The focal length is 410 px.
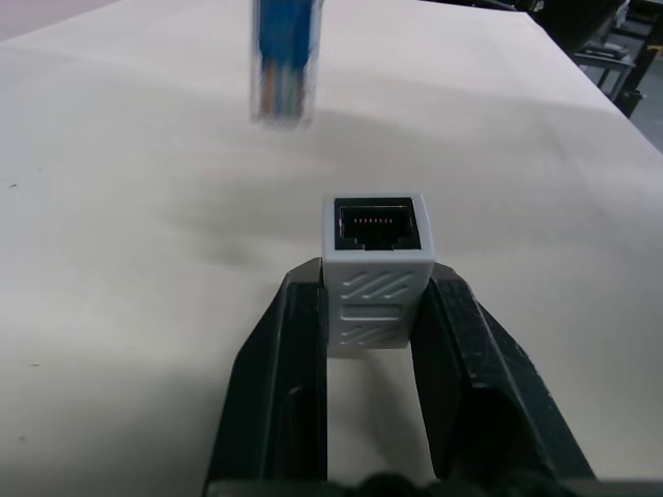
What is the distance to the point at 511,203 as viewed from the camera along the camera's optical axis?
0.525ft

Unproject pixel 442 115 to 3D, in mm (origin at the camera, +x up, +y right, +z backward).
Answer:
(71, 59, -216)

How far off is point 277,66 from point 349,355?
0.066 meters

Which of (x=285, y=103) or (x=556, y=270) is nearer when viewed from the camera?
(x=285, y=103)

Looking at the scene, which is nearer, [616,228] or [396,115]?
[616,228]

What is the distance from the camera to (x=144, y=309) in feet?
0.347

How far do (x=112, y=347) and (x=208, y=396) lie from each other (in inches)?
1.10

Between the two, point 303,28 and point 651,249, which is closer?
point 303,28

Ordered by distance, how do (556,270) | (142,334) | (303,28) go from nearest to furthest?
(303,28) → (142,334) → (556,270)

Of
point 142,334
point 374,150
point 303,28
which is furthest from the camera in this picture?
point 374,150

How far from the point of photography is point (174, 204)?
13.9cm

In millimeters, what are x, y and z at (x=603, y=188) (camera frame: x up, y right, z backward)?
(27, 121, -179)

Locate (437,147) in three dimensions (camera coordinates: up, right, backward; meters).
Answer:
(0.047, 0.049, -0.189)

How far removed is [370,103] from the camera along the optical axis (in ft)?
0.714

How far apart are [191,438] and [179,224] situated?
0.071 metres

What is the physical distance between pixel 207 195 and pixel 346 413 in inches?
3.61

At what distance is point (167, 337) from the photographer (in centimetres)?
10.0

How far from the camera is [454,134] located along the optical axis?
20.2cm

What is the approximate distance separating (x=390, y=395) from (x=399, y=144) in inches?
5.02

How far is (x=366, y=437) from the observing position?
0.085m

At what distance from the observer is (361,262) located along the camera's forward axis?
7.7 cm

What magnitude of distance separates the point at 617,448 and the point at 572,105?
0.228m

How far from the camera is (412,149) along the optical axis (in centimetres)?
18.5
